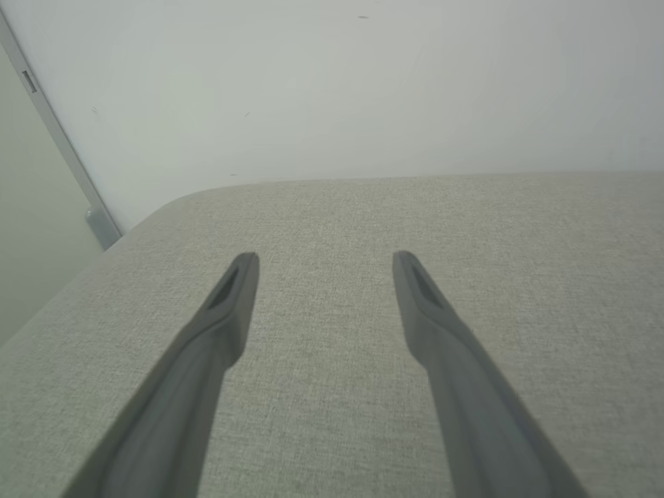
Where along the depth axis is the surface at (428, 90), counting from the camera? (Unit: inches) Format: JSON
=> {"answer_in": 19.7}
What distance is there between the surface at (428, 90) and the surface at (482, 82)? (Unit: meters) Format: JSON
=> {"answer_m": 0.078}
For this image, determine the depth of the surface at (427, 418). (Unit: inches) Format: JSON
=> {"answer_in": 6.5}
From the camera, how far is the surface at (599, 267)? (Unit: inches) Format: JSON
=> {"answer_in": 8.8}
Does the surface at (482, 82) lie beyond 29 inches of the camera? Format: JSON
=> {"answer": false}
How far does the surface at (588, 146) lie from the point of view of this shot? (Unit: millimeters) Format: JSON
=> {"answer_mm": 504}
